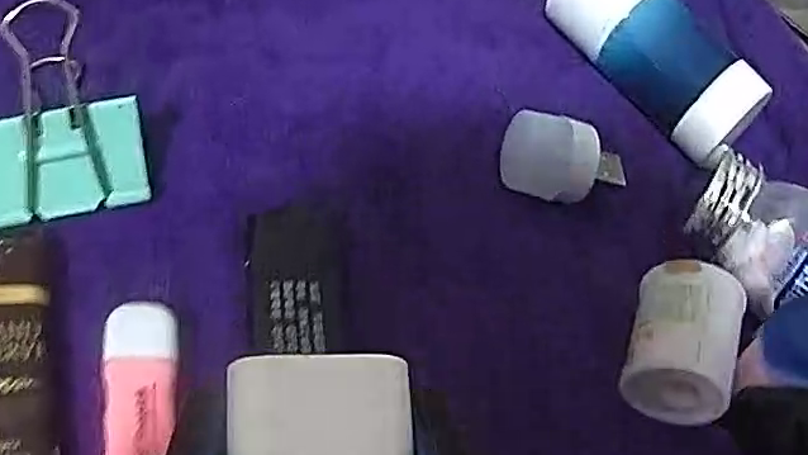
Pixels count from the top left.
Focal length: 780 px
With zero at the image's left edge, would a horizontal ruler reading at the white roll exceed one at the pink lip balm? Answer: yes
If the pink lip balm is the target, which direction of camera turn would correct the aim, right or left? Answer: left
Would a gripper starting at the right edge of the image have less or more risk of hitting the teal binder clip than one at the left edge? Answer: less
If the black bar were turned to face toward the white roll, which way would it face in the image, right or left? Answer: right
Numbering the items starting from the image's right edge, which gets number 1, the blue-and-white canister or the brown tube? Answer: the blue-and-white canister
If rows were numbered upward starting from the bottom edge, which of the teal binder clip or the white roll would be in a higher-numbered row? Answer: the teal binder clip
